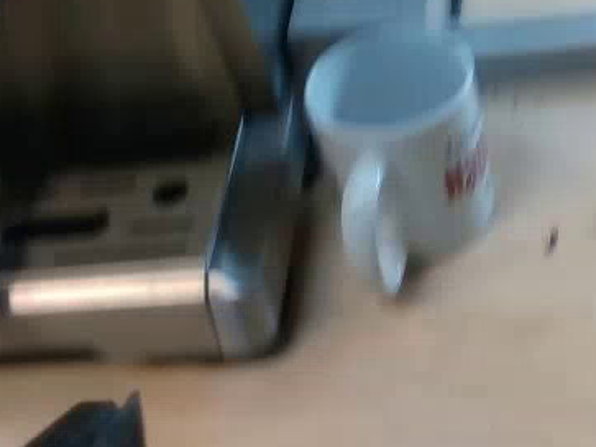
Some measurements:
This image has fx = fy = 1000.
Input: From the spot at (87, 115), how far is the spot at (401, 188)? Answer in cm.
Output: 19.1 cm
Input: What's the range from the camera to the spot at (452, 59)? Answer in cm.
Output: 47.8 cm
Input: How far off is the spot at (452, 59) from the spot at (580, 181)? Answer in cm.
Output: 10.2 cm
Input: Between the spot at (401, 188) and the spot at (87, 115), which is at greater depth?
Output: the spot at (87, 115)
